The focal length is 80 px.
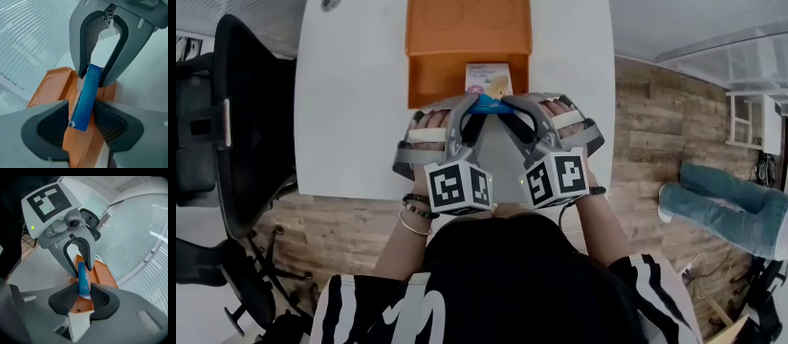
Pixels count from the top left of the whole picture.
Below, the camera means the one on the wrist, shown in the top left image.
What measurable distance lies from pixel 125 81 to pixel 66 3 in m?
0.87

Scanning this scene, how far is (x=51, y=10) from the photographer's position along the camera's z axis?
43.3 centimetres

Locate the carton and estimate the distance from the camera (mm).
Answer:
(83, 100), 81 mm

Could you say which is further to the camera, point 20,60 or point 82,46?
point 20,60

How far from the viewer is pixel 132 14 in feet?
0.26

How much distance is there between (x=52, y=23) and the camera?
46.2 cm

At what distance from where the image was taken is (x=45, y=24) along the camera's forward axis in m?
0.42

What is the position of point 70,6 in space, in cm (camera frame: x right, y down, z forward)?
(-13.4, -76.2, 56.3)

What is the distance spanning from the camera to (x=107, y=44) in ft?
1.00

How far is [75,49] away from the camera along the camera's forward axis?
122 millimetres

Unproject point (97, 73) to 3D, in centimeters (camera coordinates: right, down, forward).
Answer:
(2.0, -1.5, 12.0)

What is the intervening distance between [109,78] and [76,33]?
88 mm

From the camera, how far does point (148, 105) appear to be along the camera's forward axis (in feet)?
0.48

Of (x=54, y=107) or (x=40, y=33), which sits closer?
(x=54, y=107)

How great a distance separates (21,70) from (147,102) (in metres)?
0.52

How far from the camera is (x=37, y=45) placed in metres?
0.41

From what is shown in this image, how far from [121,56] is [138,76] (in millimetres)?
117

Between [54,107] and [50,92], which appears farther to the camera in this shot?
[50,92]
